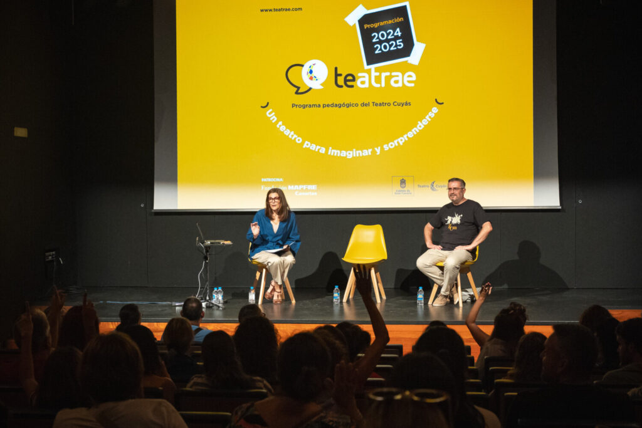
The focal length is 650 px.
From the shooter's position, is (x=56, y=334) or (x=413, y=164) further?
(x=413, y=164)

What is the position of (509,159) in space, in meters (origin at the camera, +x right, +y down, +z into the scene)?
(1.99, -0.58, 6.90)

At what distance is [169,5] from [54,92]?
61.5 inches

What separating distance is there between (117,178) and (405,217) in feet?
10.8

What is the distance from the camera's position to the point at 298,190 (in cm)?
714

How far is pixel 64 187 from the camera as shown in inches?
287

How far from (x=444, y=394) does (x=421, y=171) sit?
6.02 meters

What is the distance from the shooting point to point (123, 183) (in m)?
7.45

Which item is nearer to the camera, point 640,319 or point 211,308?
point 640,319

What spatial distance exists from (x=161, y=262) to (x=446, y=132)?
348 cm

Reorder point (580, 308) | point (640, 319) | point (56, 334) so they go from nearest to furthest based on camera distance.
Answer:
point (640, 319) → point (56, 334) → point (580, 308)

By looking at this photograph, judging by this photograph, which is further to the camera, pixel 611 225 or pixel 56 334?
pixel 611 225

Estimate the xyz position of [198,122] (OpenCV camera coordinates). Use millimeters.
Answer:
(-1351, -1009, 7188)

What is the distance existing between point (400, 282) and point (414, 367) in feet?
19.7

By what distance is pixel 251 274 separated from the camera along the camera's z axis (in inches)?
288

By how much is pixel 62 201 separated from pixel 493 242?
4750mm

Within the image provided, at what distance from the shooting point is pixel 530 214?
7.01 metres

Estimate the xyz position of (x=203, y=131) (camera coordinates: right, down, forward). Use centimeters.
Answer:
(-130, -91, 718)

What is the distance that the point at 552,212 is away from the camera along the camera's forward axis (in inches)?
275

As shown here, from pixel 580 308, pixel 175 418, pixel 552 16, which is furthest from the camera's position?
pixel 552 16

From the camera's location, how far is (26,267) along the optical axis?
635cm

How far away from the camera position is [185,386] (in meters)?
2.52

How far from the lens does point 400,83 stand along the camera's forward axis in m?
7.04
